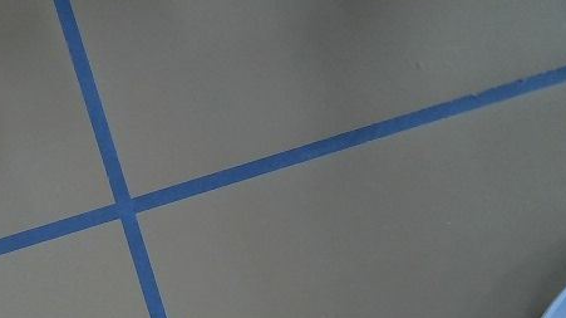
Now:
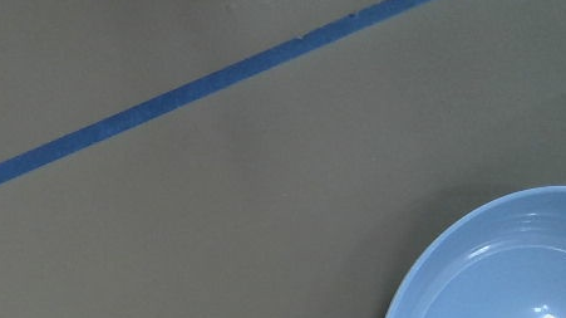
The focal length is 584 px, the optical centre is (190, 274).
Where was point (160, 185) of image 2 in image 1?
[345, 203]
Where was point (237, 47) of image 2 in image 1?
[422, 98]
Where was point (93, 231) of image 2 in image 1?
[286, 235]
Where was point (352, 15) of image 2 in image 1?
[521, 81]
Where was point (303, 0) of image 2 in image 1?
[480, 65]
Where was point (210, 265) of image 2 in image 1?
[380, 275]
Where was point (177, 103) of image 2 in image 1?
[367, 139]
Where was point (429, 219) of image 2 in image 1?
out of view
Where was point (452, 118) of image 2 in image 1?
out of view
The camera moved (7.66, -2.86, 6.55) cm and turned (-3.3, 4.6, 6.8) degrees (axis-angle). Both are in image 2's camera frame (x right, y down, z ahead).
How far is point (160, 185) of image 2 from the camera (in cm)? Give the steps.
Match in image 1: (345, 203)
Lens distortion: small
Corrected for the turn = (345, 203) rotated by (3.3, -4.6, -6.8) degrees = (286, 155)
Shift in x = 286 - 160 = 126 px
Pixels from centre = 286 - 190 = 96 px
Depth = (focal length · move right - pixels from centre · move ahead) / shift = (584 · 7.66 - 96 · 6.55) / 126 = (4473.44 - 628.8) / 126 = 3844.64 / 126 = 30.5 cm
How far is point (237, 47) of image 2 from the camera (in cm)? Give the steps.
Match in image 1: (422, 98)
Lens distortion: small
Corrected for the turn = (422, 98) rotated by (3.3, -4.6, -6.8) degrees = (349, 42)
Shift in x = 349 - 237 = 112 px
Pixels from centre = 349 - 190 = 159 px
Depth = (focal length · move right - pixels from centre · move ahead) / shift = (584 · 7.66 - 159 · 6.55) / 112 = (4473.44 - 1041.45) / 112 = 3431.99 / 112 = 30.6 cm
